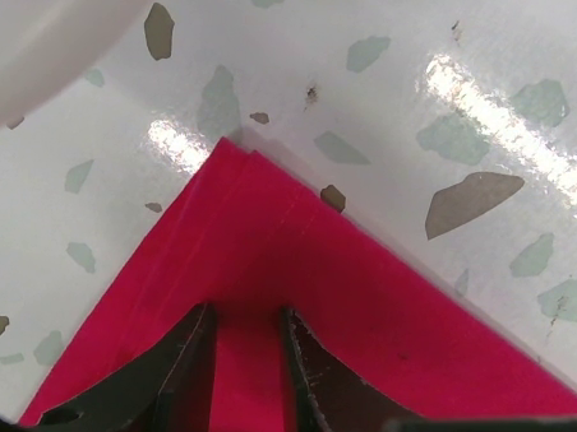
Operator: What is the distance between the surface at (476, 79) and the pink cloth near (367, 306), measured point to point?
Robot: 6.7 centimeters
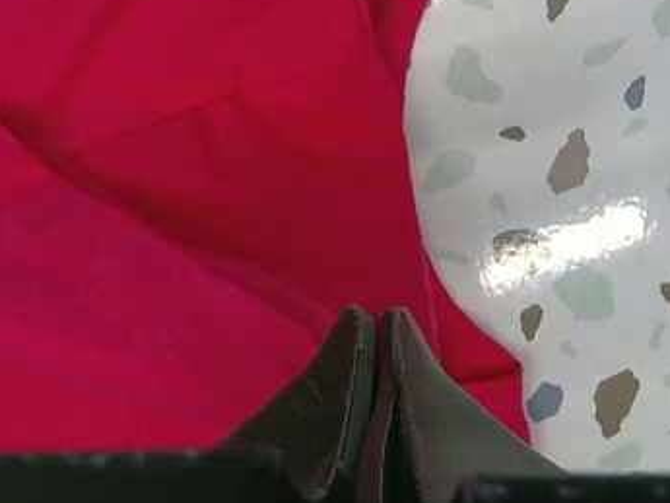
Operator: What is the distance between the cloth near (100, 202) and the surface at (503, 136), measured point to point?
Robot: 14.1 centimeters
